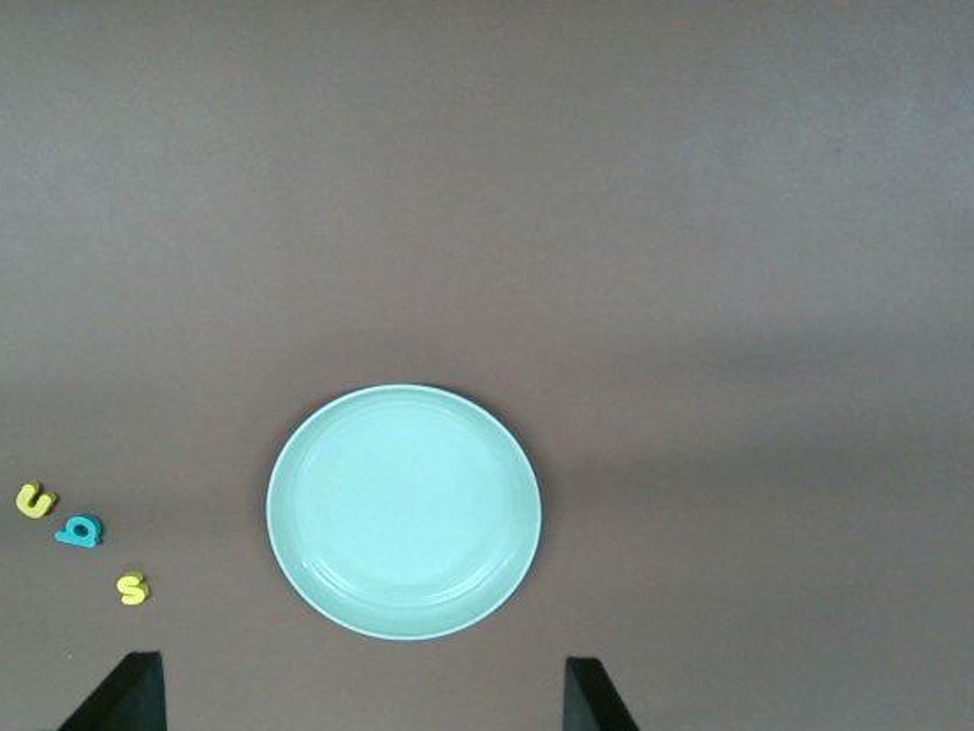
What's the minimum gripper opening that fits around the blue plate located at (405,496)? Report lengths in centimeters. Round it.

20 centimeters

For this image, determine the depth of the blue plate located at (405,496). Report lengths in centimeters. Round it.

51 centimeters

